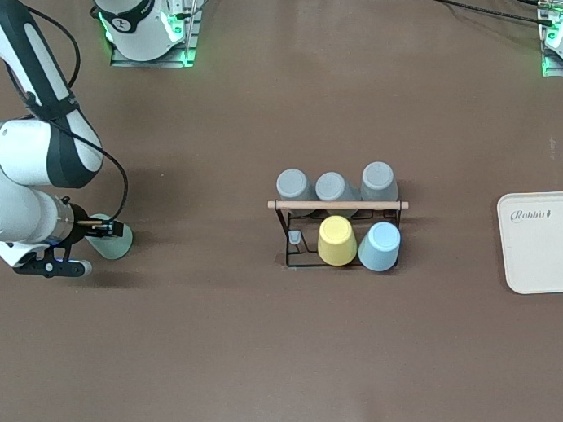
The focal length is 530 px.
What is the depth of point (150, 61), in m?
1.27
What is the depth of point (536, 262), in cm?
110.5
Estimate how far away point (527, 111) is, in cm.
122.5
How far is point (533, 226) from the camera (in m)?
1.13
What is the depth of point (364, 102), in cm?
122.6
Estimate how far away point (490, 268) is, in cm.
110.5
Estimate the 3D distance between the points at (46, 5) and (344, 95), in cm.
79.3
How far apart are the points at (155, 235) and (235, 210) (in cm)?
17.5
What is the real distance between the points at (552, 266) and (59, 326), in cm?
100.8
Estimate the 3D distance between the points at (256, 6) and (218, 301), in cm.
74.9
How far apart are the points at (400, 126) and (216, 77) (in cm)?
45.3
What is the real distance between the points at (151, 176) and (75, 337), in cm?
37.3
